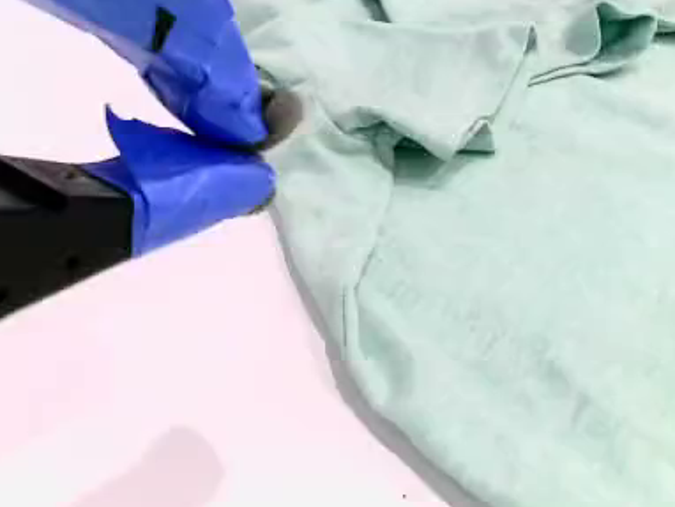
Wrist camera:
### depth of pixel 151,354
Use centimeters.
~16 cm

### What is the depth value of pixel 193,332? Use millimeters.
~165 mm

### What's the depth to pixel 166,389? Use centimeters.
~15 cm

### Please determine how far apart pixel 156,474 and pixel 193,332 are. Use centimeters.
~4 cm

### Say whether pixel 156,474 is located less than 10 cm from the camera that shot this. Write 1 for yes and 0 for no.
0

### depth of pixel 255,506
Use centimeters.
~13 cm

